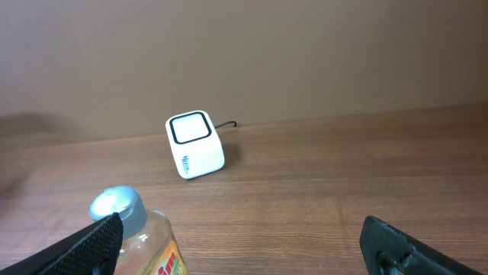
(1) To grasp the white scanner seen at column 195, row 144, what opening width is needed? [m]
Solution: 0.087 meters
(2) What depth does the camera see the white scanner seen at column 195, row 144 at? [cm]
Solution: 45.1 centimeters
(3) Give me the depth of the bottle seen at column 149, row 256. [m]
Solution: 0.169 meters
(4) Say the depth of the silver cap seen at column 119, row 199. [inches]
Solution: 6.3 inches
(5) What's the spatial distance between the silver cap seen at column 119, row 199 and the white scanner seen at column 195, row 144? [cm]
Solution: 29.3 centimeters
